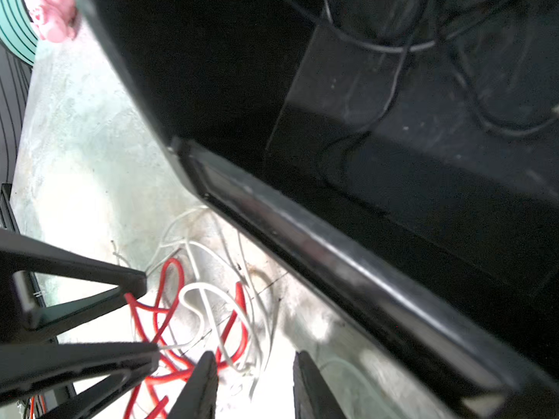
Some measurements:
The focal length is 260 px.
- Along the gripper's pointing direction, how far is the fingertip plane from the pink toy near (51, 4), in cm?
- Around 24.6 centimeters
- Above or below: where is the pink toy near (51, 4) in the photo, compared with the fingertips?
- Above
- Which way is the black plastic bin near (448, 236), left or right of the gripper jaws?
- Right
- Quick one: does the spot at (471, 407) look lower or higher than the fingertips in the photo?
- Lower
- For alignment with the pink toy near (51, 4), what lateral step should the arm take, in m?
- Left by 0.189 meters
